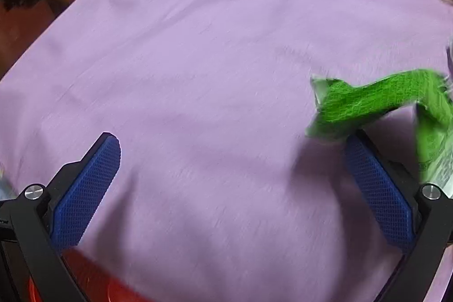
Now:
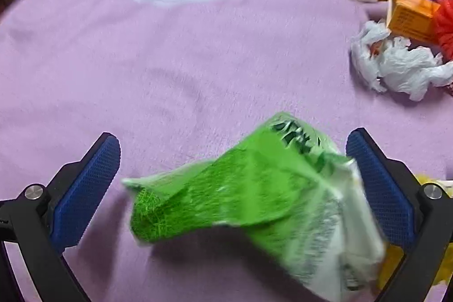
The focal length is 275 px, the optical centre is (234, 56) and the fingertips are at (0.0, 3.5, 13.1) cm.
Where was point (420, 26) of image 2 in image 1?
out of view
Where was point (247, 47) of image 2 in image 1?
[364, 35]
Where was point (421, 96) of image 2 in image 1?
out of view
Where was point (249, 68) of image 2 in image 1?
[367, 53]
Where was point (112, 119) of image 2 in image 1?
[239, 92]
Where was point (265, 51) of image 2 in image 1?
[379, 40]
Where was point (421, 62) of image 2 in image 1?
out of view
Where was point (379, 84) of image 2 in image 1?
out of view
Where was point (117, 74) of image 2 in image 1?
[240, 49]
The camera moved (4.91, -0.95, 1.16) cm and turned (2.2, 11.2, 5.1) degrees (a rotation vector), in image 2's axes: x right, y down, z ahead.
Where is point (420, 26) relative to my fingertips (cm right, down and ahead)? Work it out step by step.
Match in image 1: out of view, so can't triangulate
Estimated depth ~ 16.1 cm
Right of the camera ~ 13.2 cm
Down from the camera ~ -2.1 cm
From the fingertips = (right, down, depth) - fingertips = (13.2, -2.1, 16.1) - (0.0, 3.5, 13.1) = (13.2, -5.6, 3.0) cm
Is that point where the fingertips would close? no
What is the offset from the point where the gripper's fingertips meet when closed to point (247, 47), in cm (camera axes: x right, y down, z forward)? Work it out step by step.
Match in image 1: (364, 35)
Lens distortion: too large to triangulate
Estimated depth ~ 20.1 cm
Right of the camera = (x - centre x) * depth / focal length = (247 - 234) * 20.1 / 275 = 1.0 cm
Down from the camera = (y - centre y) * depth / focal length = (47 - 56) * 20.1 / 275 = -0.7 cm
From the fingertips = (right, down, depth) - fingertips = (1.0, -0.7, 20.1) - (0.0, 3.5, 13.1) = (1.0, -4.2, 7.0) cm
Is that point where the fingertips would close? no
